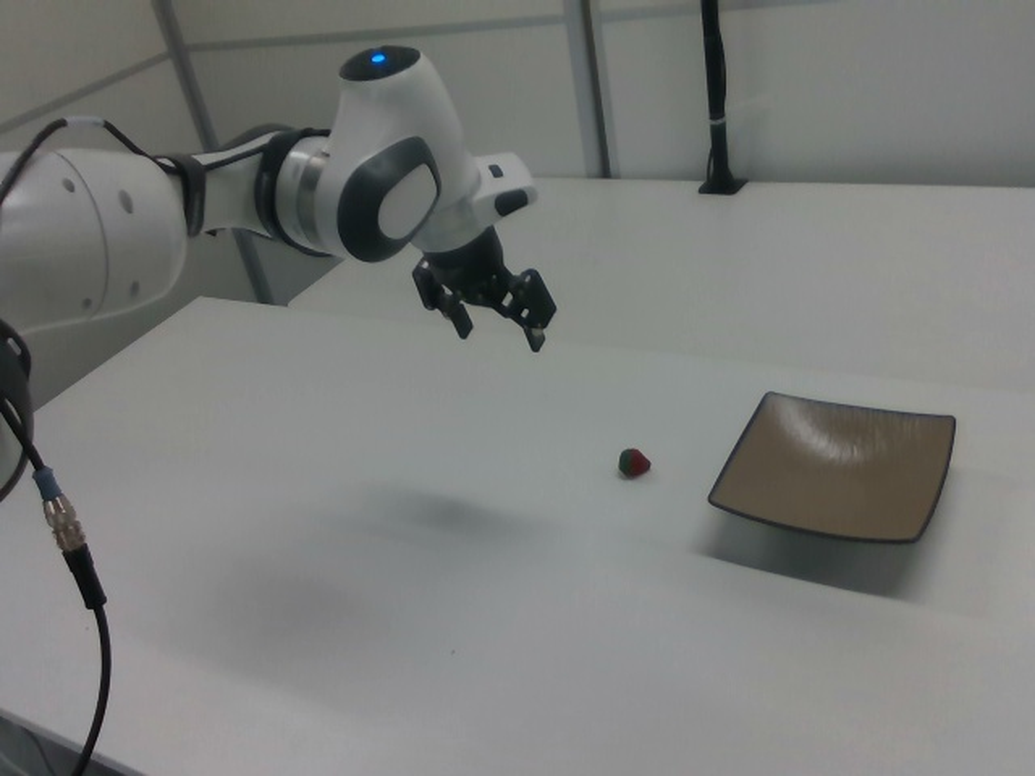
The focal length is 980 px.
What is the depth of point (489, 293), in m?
0.984
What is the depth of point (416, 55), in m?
0.811
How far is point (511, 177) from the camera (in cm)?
90.7
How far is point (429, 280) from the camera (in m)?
1.022
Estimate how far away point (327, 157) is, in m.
0.793
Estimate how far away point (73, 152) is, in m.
0.611
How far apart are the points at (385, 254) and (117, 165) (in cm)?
25.0
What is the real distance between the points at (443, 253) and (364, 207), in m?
0.159
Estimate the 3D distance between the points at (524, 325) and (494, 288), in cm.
5.3
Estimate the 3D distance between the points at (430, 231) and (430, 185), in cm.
7.8
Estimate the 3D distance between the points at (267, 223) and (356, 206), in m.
0.106
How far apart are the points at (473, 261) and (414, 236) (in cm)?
6.1
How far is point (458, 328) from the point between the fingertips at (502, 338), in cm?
4.9
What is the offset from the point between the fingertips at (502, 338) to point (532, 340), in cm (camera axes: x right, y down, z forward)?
3.3, 0.4, -4.2
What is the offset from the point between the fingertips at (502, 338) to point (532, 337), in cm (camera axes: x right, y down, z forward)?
3.3, 0.1, -4.3
